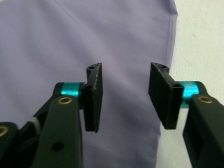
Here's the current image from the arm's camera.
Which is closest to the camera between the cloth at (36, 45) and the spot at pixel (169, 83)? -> the spot at pixel (169, 83)
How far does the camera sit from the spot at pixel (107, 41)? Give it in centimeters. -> 16.1 cm
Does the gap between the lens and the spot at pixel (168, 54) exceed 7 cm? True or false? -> true
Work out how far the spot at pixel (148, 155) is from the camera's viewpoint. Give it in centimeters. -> 10.6 cm
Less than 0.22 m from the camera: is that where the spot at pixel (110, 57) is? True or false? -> true
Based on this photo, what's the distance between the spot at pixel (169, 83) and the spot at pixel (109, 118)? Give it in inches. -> 2.3 in
